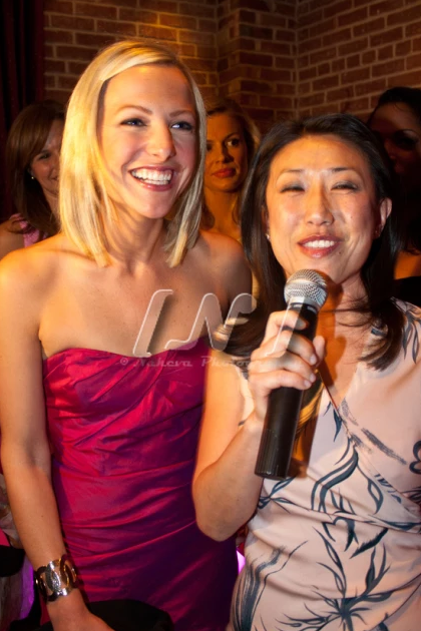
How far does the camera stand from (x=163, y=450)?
1.54 m

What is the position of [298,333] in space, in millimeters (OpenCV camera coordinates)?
(117, 23, 873)

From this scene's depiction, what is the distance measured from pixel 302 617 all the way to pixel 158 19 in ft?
13.8

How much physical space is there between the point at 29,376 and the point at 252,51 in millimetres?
3682

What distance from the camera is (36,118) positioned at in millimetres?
2816

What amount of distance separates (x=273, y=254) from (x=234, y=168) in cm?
181

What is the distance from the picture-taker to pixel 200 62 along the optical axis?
4593 millimetres

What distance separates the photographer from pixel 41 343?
1.48 m

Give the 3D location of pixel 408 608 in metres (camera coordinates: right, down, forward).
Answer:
(0.32, 0.47, 1.05)

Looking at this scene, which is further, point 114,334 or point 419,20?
point 419,20

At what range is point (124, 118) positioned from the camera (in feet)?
4.63

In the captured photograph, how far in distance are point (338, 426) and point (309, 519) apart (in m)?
0.16

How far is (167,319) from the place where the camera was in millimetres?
1601

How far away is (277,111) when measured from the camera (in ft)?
15.0

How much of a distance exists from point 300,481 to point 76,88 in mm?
1009

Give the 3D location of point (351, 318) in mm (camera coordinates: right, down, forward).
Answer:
(261, 5, 1217)

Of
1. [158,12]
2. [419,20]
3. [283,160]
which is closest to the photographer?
[283,160]

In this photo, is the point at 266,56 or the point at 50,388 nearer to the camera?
the point at 50,388

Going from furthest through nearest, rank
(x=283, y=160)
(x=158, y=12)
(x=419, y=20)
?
(x=158, y=12)
(x=419, y=20)
(x=283, y=160)

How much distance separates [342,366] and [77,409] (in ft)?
2.12

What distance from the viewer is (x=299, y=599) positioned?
1.08 metres

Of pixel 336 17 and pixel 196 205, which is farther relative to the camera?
pixel 336 17

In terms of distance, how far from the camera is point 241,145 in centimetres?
312
